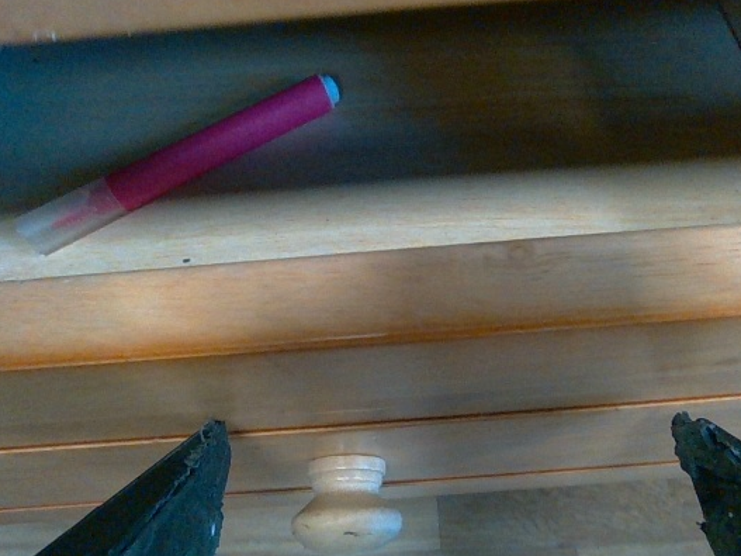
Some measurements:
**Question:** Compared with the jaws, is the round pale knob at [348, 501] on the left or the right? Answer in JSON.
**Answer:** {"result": "left"}

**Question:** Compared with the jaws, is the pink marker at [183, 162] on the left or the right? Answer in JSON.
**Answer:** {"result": "left"}

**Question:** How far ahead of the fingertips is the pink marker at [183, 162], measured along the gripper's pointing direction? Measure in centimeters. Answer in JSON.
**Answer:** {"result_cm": 12.6}

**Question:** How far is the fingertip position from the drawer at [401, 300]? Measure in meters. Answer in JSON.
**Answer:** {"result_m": 0.035}

